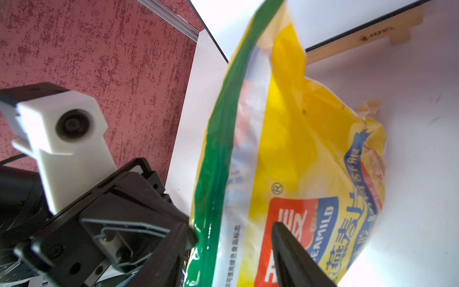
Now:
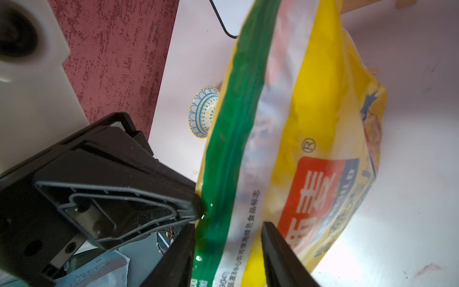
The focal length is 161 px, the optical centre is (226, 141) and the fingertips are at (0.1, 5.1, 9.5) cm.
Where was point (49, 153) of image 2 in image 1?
[90, 196]
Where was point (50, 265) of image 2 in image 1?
[84, 284]
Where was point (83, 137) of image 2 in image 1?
[113, 182]
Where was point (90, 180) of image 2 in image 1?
[115, 217]
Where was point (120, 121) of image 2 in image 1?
[139, 165]
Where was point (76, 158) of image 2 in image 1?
[107, 200]
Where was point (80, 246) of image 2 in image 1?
[105, 269]
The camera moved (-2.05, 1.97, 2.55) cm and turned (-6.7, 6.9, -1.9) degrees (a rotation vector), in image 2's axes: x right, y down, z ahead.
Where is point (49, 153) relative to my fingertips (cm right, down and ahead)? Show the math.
Match in image 1: (90, 196)
Lens distortion: small, but non-square pixels can throw off triangulation
Estimated depth ≈ 8.8 cm
Right of the camera = (x - centre x) * depth / focal length = (49 - 226) * 8.8 / 161 = -9.7 cm
Down from the camera = (y - centre y) * depth / focal length = (153 - 141) * 8.8 / 161 = 0.7 cm
Offset = (right, down, depth) - fingertips = (-9.7, 0.7, 8.8) - (0.1, 5.1, 9.5) = (-9.8, -4.4, -0.7) cm
Between the fingers? no
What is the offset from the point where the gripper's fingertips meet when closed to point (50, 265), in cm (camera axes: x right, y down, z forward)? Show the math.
Match in image 1: (84, 284)
Lens distortion: small
Without the rotation = (84, 284) rotated by (6.7, -6.9, 1.9) degrees = (57, 263)
Disparity in x = 57 - 50 = 7 px, too small to triangulate
Estimated depth ≈ 10.0 cm
Right of the camera ≈ -11.0 cm
Down from the camera ≈ 7.2 cm
Offset = (right, down, depth) - fingertips = (-11.0, 7.2, 10.0) - (0.1, 5.1, 9.5) = (-11.1, 2.1, 0.5) cm
Between the fingers? no
